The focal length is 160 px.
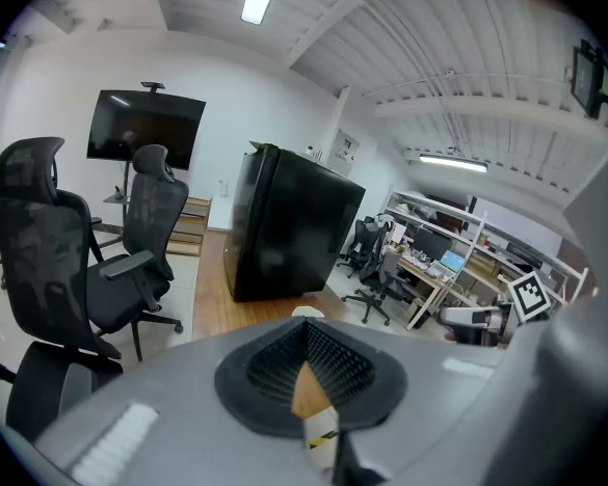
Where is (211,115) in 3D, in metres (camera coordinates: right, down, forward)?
(-1.036, -1.445, 1.309)

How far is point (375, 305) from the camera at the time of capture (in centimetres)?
180.4

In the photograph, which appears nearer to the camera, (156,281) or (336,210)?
(336,210)

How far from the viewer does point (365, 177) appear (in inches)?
101.25

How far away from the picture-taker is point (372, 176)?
2.721 meters

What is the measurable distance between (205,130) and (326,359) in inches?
85.49

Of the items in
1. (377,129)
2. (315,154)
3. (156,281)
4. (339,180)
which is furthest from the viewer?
(377,129)

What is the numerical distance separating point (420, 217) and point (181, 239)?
482.5cm

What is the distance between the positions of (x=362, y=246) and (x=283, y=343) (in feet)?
8.491

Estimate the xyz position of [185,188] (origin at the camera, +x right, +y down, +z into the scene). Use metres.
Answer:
(-0.597, -0.276, 0.651)

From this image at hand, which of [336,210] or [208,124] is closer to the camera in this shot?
[336,210]

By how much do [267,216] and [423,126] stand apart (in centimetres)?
320.1

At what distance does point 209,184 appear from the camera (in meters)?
1.644

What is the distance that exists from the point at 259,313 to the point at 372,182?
3.075m

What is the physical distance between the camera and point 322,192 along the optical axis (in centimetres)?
44.6

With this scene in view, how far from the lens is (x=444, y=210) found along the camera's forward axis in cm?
257.9

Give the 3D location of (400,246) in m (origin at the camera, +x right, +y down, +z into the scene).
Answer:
(1.505, 0.059, 2.229)

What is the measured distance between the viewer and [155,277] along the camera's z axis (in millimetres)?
674

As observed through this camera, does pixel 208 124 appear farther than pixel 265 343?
Yes

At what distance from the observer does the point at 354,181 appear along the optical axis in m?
2.466

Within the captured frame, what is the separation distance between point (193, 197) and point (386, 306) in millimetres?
2995

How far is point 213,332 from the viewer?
346mm

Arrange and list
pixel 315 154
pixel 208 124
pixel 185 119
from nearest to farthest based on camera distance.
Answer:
pixel 185 119
pixel 208 124
pixel 315 154
